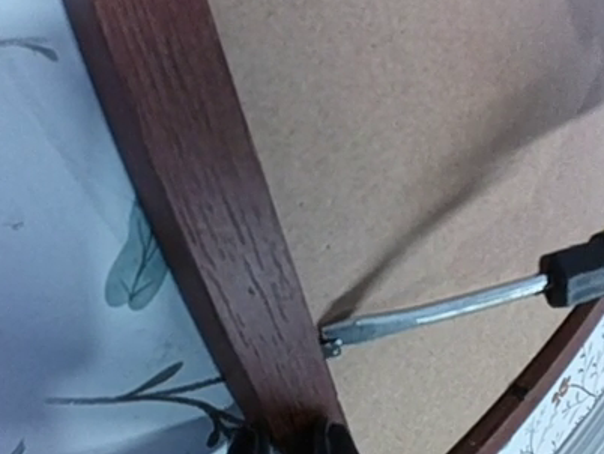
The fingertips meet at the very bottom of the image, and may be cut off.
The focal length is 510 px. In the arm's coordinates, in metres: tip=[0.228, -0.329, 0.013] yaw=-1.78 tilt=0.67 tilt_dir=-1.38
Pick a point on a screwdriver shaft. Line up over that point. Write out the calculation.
Screwdriver shaft: at (356, 331)
Going straight down, the gripper lands at: (260, 417)
Gap right in the picture ~ 0.016 m
Gap up in the picture ~ 0.021 m
Picture right, in the arm's axes = (cos(yaw), sin(yaw)) = (cos(-1.78), sin(-1.78)) = (-0.208, -0.978)
Picture up, in the arm's axes = (-sin(yaw), cos(yaw)) = (0.978, -0.208)
Move = gap right * picture right + gap up * picture up = 0.016 * (-0.208, -0.978) + 0.021 * (0.978, -0.208) = (0.017, -0.020) m
Goal = tip + move = (0.228, -0.329) + (0.017, -0.020) = (0.245, -0.349) m
Length of the move = sqrt(0.017**2 + (-0.020)**2) = 0.026 m
Lined up to begin with (within 0.02 m)? 0.026 >= 0.02, so no
